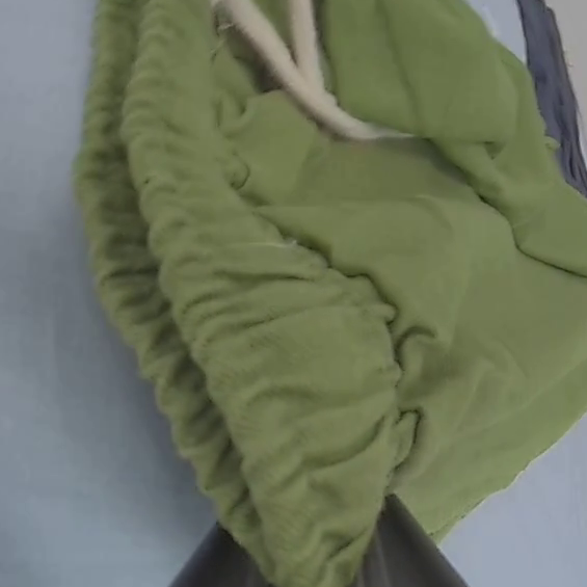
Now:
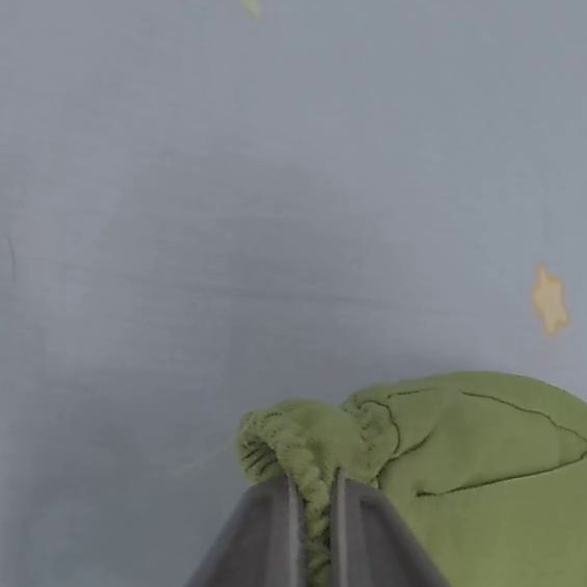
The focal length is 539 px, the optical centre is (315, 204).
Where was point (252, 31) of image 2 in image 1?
out of view
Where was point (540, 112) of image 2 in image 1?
out of view
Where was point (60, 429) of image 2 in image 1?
out of view
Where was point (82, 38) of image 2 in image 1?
out of view
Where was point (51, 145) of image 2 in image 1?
out of view
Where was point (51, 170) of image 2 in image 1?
out of view
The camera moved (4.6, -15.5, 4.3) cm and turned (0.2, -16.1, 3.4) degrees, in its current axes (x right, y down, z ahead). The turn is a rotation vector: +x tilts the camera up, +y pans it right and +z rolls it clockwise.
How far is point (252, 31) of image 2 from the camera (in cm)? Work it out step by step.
Same point in image 1: out of view, so can't triangulate
Estimated depth ≈ 20.2 cm
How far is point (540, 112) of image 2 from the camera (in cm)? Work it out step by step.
Same point in image 1: out of view, so can't triangulate
Estimated depth ≈ 33.2 cm
